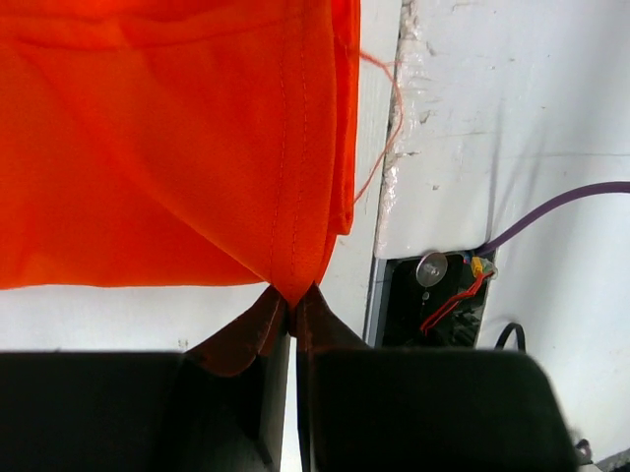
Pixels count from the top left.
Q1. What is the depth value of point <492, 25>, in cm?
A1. About 25.2 centimetres from the camera.

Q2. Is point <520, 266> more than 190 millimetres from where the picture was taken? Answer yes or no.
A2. yes

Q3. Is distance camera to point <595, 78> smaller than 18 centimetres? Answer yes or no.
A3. no

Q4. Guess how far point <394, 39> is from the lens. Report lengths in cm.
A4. The depth is 23.1 centimetres.

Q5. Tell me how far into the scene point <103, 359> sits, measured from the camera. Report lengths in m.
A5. I'd estimate 0.034 metres.

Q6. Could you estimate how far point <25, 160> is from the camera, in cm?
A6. It's roughly 18.6 centimetres from the lens.

